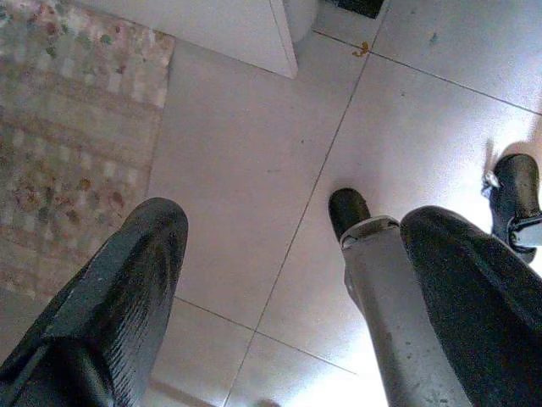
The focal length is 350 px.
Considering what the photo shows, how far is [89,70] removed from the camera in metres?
0.68

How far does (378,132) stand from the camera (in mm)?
617

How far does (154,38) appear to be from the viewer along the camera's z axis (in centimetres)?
64.3

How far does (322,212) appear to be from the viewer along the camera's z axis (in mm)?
657

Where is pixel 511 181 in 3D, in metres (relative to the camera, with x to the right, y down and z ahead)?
(0.400, -0.035, 0.581)

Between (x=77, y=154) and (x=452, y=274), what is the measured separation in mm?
782

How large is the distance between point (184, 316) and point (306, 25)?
1.969 feet

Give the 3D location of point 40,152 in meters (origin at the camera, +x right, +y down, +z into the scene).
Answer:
(-0.489, -0.105, 0.721)

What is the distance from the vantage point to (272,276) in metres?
0.69

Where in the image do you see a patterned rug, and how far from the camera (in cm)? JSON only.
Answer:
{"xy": [59, 126], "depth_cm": 70.6}

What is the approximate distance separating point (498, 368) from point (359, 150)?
58.6 centimetres

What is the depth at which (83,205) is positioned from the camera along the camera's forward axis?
728 millimetres

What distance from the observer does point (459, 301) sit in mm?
77

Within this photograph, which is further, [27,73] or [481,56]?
[27,73]

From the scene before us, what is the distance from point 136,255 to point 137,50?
693 millimetres

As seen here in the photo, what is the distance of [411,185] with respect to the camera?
2.053 feet

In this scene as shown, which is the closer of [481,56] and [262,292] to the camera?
[481,56]

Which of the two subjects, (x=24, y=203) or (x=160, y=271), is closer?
(x=160, y=271)
